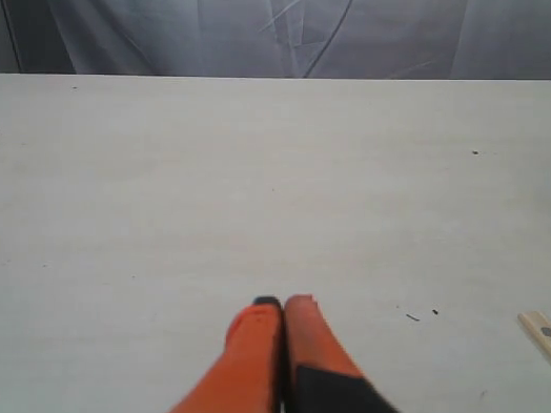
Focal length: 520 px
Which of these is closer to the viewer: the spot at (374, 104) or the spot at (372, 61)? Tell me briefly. The spot at (374, 104) sits closer.
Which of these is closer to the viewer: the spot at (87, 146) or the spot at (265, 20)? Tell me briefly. The spot at (87, 146) sits closer.
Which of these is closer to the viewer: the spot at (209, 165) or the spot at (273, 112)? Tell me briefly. The spot at (209, 165) sits closer.
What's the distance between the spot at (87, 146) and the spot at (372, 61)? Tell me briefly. approx 47.3 cm
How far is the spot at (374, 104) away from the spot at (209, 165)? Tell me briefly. They're about 23.8 cm apart.
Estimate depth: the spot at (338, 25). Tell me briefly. Looks like 76.3 cm.
